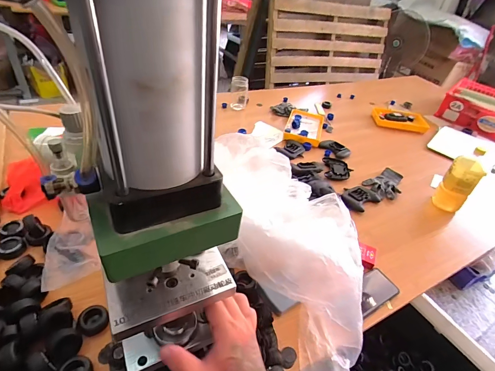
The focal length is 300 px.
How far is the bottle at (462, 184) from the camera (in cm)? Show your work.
Endpoints: (476, 159), (438, 208)
Physical size ≈ 19.3 cm
Size in pixels = √((476 - 438)² + (208 - 159)²) = 62 px
Depth = focal length × physical size / size in pixels = 300 × 19.3 / 62 = 93.4 cm
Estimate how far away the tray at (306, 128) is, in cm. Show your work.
Endpoints: (286, 123), (322, 132)
Physical size ≈ 15.9 cm
Size in pixels = √((322 - 286)² + (132 - 123)²) = 37 px
Depth = focal length × physical size / size in pixels = 300 × 15.9 / 37 = 128.9 cm
